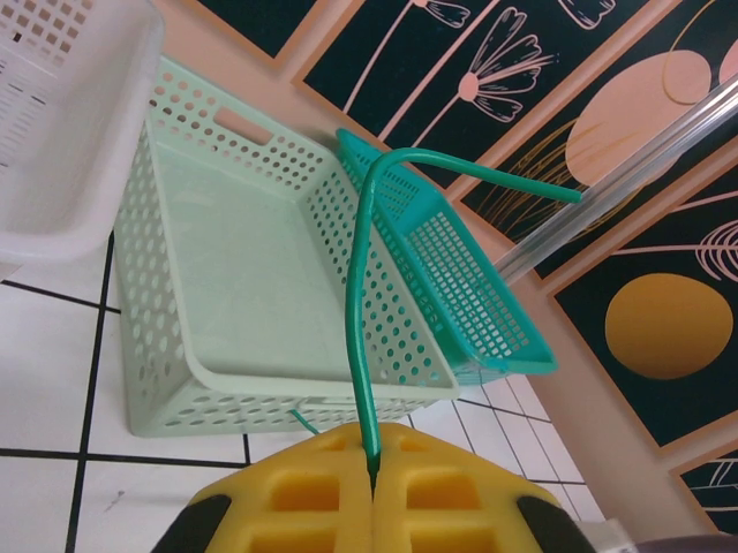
<question>distance from camera to the pale green basket at pixel <172, 380>?
(A) 230 millimeters (B) 59 millimeters (C) 146 millimeters (D) 93 millimeters</question>
<answer>A</answer>
<question>I'd like to know the distance between the spot at <23, 93> and the pale green basket at pixel <172, 380>.
(A) 297 millimeters (B) 197 millimeters</question>
<answer>A</answer>
<question>From this vantage point, how far off is the spot at <464, 259>?
(A) 1476 millimeters (B) 325 millimeters (C) 153 millimeters (D) 693 millimeters</question>
<answer>D</answer>
<question>In this picture, how far from the camera is the spot at <125, 62>?
(A) 132 millimeters (B) 209 millimeters (C) 331 millimeters (D) 524 millimeters</question>
<answer>C</answer>
